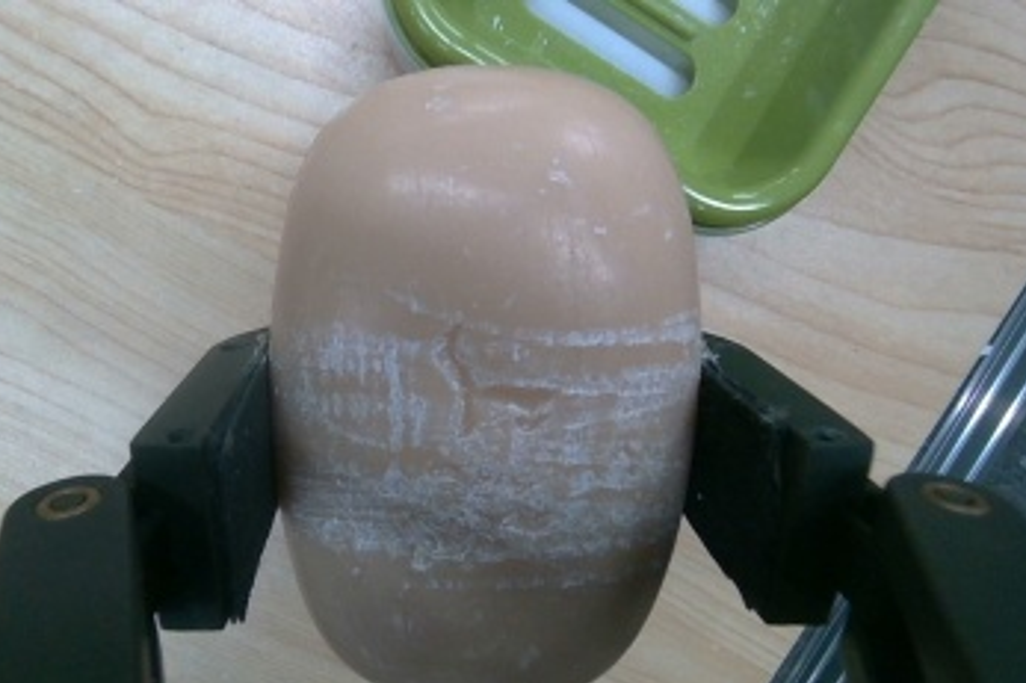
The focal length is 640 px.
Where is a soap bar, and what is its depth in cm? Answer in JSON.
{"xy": [486, 294], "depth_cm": 6.9}
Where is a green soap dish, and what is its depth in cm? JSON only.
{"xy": [752, 78], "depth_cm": 14.0}
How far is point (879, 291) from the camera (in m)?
0.159
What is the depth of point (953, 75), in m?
0.151
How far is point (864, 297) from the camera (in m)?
0.159
